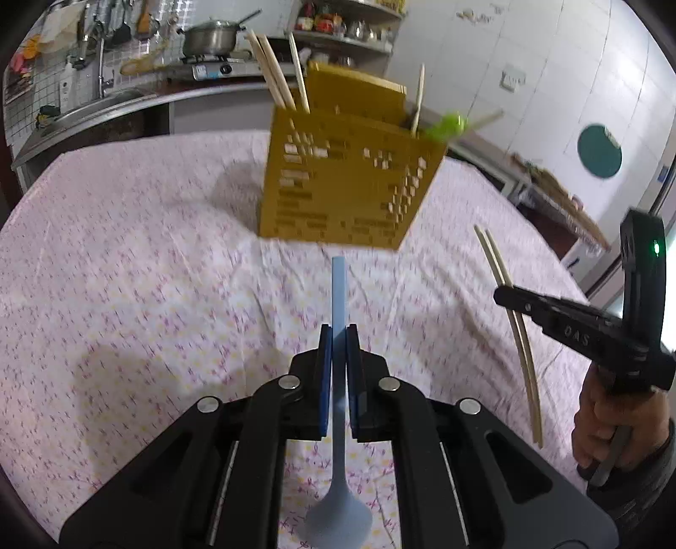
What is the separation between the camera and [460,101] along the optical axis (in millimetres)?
1276

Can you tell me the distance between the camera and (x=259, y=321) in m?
0.185

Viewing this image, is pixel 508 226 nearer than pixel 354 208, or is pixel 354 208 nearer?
pixel 354 208

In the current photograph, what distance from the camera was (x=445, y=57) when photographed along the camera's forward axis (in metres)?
1.150

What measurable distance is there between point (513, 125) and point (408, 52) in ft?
2.766

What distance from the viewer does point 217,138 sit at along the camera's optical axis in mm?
372

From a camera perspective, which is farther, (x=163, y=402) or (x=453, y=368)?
(x=453, y=368)

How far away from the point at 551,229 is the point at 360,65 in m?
1.696

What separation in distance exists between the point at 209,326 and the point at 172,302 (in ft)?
0.127

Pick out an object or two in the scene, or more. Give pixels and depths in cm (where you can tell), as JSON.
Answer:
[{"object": "pot", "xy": [209, 38]}, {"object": "yellow slotted utensil holder", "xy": [347, 190], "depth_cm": 22.0}, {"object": "light blue spoon", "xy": [339, 295], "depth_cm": 12.3}, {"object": "chopsticks", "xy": [521, 341], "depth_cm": 17.9}]

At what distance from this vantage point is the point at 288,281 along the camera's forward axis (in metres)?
0.217

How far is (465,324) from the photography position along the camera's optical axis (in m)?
0.235

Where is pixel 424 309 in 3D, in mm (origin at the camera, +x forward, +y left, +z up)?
(235, -82, -37)

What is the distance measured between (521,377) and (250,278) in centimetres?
28.1

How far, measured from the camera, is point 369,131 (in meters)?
0.181

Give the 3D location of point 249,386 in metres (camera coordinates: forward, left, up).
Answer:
(0.151, 0.057, -0.076)

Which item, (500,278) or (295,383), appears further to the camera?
(500,278)

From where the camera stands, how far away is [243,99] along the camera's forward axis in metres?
0.880
